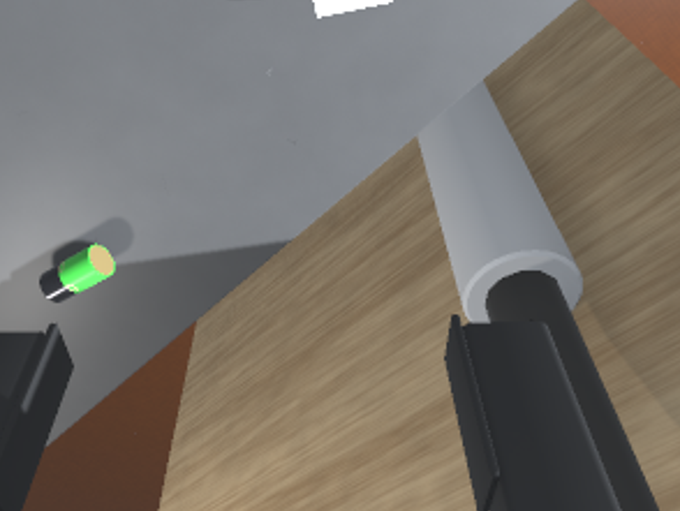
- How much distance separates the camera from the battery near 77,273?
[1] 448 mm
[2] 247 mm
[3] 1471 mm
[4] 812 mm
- 1
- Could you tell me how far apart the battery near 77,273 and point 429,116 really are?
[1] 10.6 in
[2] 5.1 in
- 1
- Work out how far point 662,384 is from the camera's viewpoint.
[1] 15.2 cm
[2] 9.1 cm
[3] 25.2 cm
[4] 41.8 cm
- 4
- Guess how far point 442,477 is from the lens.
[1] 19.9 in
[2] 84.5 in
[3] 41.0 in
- 1
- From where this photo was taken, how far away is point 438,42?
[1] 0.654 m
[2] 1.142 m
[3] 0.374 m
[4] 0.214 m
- 3
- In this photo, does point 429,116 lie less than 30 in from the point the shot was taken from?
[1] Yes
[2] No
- 1
